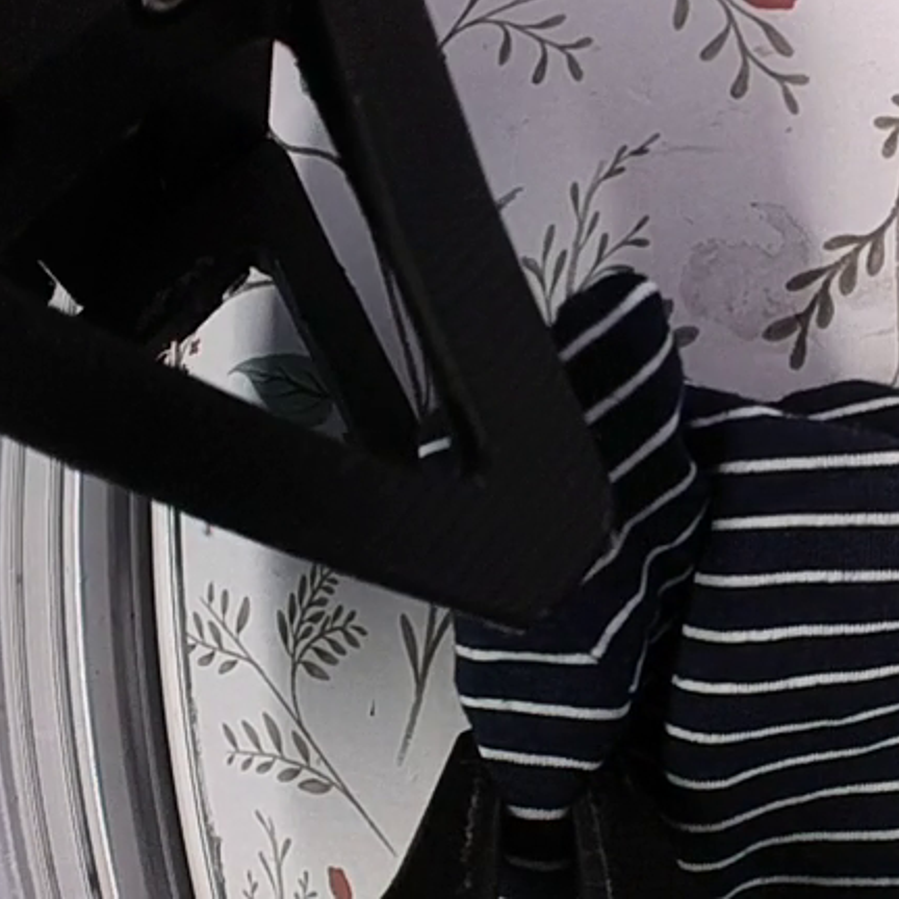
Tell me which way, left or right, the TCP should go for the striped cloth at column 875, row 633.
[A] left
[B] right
B

